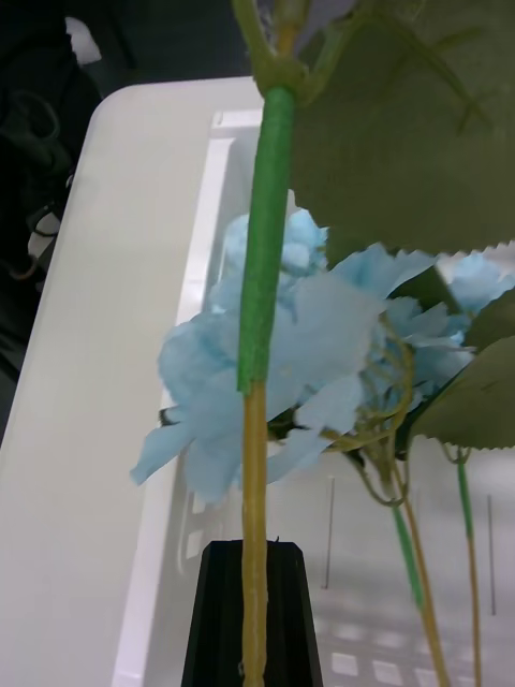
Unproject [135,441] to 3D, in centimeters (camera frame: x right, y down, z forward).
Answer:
(-10.1, 8.3, 35.6)

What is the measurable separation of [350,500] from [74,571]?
0.732 ft

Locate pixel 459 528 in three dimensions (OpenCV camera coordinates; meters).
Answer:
(0.142, 0.129, 0.290)

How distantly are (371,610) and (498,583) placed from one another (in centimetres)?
8.6

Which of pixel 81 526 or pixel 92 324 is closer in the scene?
pixel 81 526

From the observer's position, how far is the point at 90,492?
34.8cm

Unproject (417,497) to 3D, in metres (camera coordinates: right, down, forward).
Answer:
(0.117, 0.111, 0.301)

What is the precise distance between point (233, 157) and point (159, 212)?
0.507ft

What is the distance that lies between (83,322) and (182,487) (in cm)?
23.1

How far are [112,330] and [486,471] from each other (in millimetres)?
333

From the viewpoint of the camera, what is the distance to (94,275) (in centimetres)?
42.1

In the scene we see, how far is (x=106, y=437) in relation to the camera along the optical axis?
1.187 feet

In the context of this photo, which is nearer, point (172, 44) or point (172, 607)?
point (172, 607)

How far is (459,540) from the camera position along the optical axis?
28.8 cm

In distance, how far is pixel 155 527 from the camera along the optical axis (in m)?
0.22

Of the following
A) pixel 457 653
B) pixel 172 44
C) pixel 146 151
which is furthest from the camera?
pixel 172 44

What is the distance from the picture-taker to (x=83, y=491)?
1.146ft

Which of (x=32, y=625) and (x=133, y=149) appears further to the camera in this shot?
(x=133, y=149)

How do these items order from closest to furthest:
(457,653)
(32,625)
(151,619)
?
(151,619) < (457,653) < (32,625)

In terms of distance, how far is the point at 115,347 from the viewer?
1.280 ft

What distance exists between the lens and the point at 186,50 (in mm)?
1583

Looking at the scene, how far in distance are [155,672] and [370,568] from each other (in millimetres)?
154

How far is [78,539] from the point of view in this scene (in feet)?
1.10
